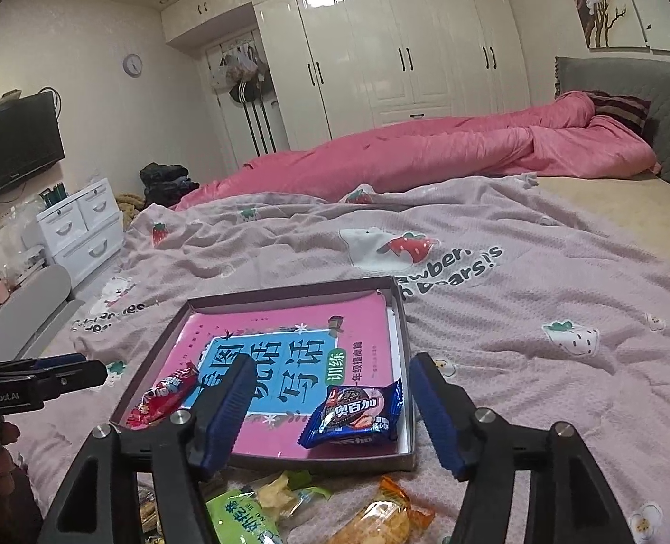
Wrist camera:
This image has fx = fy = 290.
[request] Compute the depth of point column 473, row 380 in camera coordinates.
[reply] approximately 22.1 cm
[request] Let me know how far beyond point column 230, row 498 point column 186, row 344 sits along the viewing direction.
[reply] approximately 18.7 cm
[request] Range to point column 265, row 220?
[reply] approximately 61.2 cm
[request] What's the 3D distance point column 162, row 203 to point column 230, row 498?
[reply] approximately 214.1 cm
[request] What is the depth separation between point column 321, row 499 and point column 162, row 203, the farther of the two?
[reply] approximately 165.1 cm
